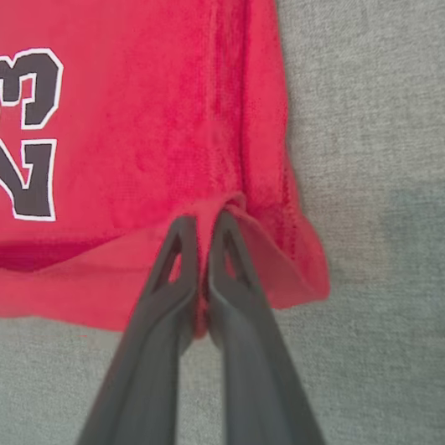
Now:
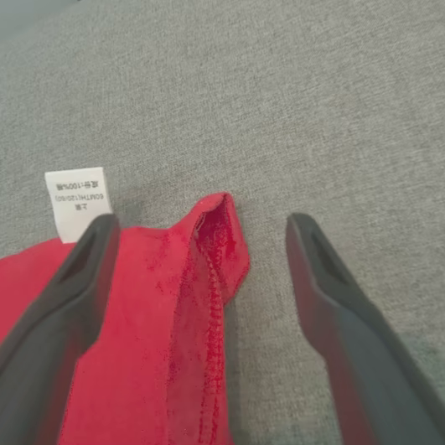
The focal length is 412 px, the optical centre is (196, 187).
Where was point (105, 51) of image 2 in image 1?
out of view
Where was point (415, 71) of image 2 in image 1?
out of view
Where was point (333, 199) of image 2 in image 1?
out of view
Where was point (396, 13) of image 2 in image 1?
out of view
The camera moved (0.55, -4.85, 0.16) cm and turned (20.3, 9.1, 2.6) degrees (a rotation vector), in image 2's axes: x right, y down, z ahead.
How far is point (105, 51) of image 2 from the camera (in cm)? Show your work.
Same point in image 1: out of view, so can't triangulate
Estimated depth ≈ 25.2 cm
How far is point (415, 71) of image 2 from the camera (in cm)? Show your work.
Same point in image 1: out of view, so can't triangulate
Estimated depth ≈ 16.6 cm
